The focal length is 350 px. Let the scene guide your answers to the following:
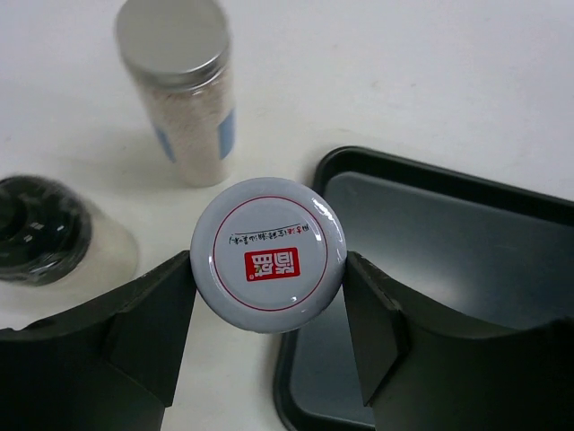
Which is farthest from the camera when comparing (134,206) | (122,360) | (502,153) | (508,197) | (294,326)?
(502,153)

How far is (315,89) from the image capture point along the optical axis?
13.83 inches

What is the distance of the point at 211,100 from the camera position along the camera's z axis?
0.653 ft

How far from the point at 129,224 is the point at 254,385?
0.166 meters

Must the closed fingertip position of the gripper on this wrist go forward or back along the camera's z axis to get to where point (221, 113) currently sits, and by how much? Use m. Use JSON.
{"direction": "forward", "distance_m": 0.069}

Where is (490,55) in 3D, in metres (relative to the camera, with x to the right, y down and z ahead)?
(0.237, -0.187, 0.391)

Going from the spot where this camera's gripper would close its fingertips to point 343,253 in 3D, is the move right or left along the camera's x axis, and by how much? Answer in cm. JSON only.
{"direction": "right", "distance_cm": 3.0}

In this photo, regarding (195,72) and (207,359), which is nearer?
(195,72)

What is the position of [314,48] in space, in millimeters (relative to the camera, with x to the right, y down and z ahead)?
(36, -180, 365)

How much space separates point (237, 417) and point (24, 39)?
0.392 m

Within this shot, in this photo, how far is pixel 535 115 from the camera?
37.5cm

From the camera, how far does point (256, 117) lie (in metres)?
0.335

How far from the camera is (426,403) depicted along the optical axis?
0.215ft

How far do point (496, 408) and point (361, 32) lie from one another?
0.408 m

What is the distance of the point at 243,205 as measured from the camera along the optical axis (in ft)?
0.452

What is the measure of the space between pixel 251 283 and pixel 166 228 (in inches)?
7.27

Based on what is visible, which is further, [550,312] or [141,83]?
[550,312]

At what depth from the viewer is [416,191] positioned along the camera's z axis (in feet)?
1.089

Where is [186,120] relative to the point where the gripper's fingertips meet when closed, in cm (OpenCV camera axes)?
(-5.2, -7.6, 5.8)

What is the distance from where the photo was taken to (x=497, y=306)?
310 millimetres

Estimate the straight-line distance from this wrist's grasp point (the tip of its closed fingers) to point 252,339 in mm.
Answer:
153

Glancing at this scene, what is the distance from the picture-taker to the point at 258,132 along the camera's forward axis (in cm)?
33.1

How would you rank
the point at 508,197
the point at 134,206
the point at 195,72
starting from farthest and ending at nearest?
the point at 508,197
the point at 134,206
the point at 195,72

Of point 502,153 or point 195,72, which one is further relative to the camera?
point 502,153

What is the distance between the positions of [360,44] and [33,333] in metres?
0.397

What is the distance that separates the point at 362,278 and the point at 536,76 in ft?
1.393

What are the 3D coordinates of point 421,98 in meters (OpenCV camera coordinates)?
(0.148, -0.128, 0.363)
